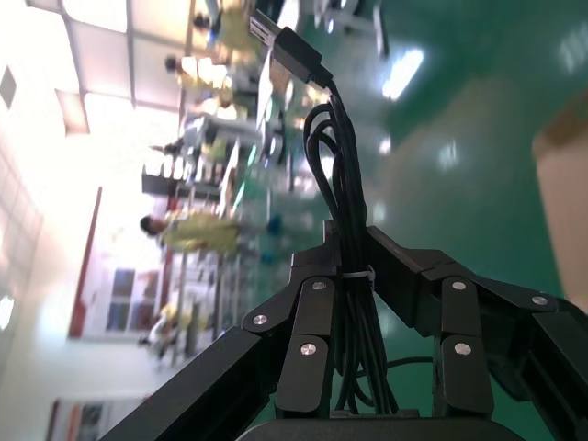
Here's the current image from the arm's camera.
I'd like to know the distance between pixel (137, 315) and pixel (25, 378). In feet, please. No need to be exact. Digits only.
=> 4
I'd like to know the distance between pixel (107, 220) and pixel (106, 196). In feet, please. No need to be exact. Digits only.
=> 1
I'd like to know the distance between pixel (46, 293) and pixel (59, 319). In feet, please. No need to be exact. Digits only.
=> 1
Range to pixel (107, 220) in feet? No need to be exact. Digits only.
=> 18
